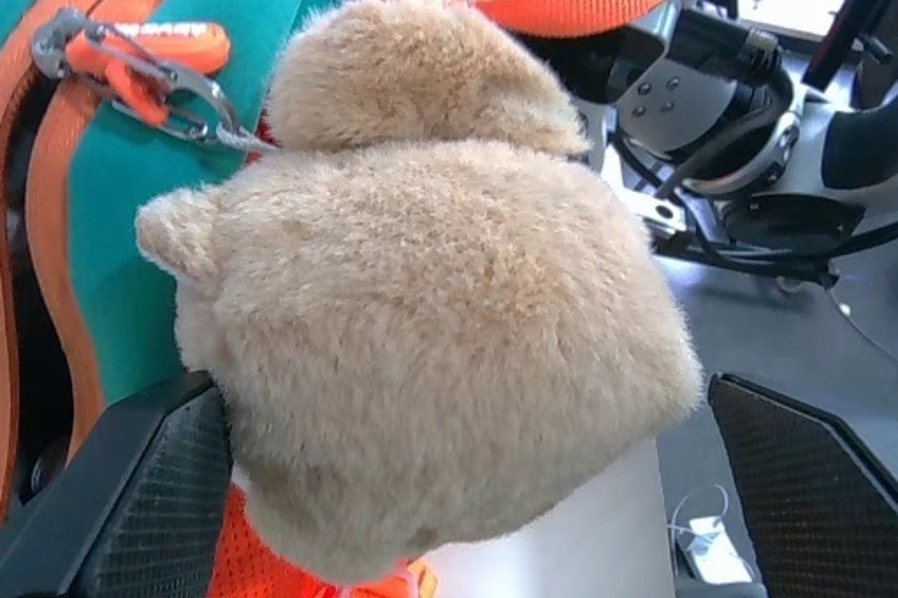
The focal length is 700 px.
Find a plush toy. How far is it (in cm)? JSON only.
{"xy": [427, 312], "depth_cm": 8.7}
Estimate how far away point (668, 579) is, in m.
0.365
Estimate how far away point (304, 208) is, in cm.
9.1
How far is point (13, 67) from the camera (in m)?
0.112
